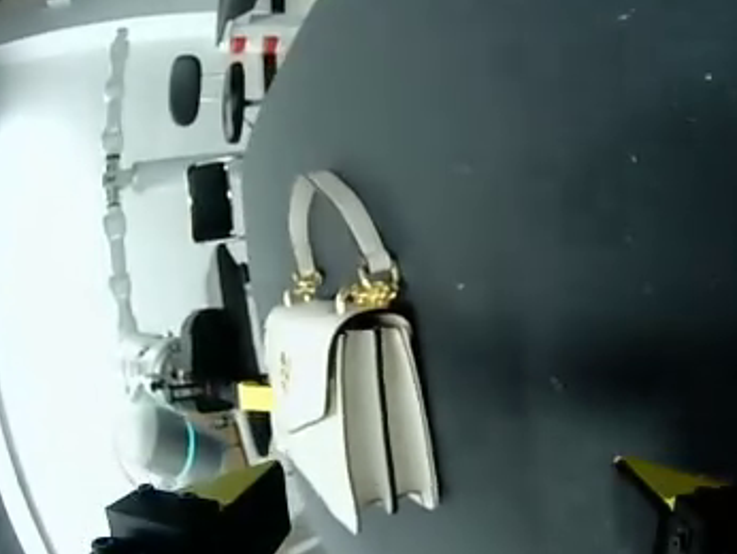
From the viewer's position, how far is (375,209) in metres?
0.28

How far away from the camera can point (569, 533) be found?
0.15 m

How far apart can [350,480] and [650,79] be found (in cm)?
23.2

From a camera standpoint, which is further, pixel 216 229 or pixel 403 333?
pixel 216 229

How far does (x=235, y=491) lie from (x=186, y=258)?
9.744ft

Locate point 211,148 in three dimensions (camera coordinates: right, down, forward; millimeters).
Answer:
(-1143, -915, 3011)

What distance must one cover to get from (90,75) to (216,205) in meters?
2.03

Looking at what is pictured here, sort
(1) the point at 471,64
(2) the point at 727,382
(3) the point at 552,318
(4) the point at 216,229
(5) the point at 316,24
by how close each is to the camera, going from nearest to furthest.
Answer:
1. (2) the point at 727,382
2. (3) the point at 552,318
3. (1) the point at 471,64
4. (5) the point at 316,24
5. (4) the point at 216,229

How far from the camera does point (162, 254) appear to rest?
2.75 m

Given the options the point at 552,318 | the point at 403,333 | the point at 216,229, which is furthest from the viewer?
the point at 216,229

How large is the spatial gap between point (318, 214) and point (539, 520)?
0.30m

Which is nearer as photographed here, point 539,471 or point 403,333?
point 539,471

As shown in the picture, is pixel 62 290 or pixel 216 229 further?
pixel 62 290

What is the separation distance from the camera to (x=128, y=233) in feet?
8.77

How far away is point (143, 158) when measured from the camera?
111.37 inches

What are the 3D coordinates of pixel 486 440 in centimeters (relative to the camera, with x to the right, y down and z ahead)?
(5.6, 8.0, 20.4)

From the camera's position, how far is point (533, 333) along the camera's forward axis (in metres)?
0.17

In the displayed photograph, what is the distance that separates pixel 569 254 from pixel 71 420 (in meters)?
3.20

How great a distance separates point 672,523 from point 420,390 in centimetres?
19.0

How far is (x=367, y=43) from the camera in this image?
0.877 feet

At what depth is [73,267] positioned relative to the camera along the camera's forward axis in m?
2.50

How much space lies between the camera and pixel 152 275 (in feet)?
8.91

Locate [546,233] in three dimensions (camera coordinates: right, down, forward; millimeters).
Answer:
(64, -16, 153)
